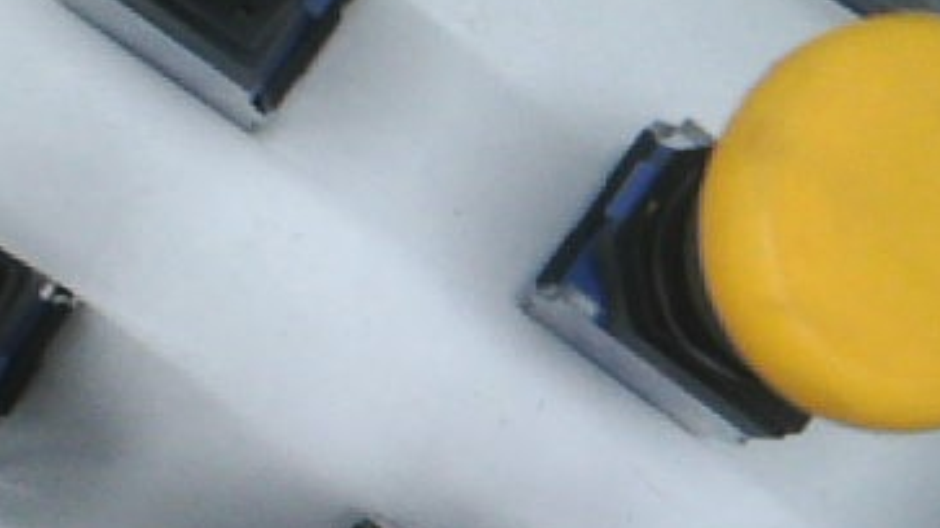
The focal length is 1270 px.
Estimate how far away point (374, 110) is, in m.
0.184
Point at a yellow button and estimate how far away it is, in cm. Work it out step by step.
Location: (905, 210)
Edge pixels: (903, 16), (903, 428)
Size in pixels = 428 - 16 = 412 px
Actual size ≈ 3.8 cm
Distance from the camera = focal length × actual size / size in pixels = 1270 × 3.8 / 412 = 11.7 cm
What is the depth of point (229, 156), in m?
0.181
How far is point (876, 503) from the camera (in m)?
0.197
